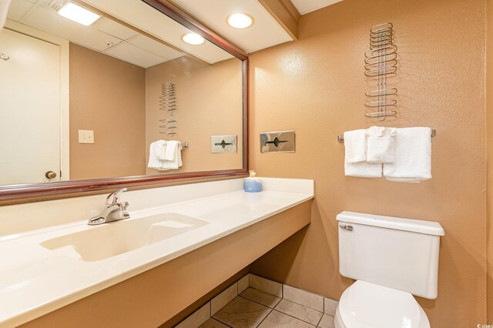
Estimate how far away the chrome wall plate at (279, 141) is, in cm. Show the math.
Opposite edges: (259, 142), (295, 141)
Real span ≈ 27.9 cm
Apparent span = √((295 − 259)² + (142 − 141)²) = 36 px
Focal length ≈ 240 px
Depth = focal length × real span ÷ apparent span = 240 × 27.9 ÷ 36 = 186.0 cm
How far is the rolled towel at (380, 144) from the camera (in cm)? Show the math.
Opposite edges: (380, 126), (380, 163)
Real span ≈ 20.2 cm
Apparent span = 163 − 126 = 37 px
Depth = focal length × real span ÷ apparent span = 240 × 20.2 ÷ 37 = 131.0 cm
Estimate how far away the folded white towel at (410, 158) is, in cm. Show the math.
Opposite edges: (408, 127), (408, 182)
Real span ≈ 29.1 cm
Apparent span = 182 − 127 = 55 px
Depth = focal length × real span ÷ apparent span = 240 × 29.1 ÷ 55 = 127.0 cm
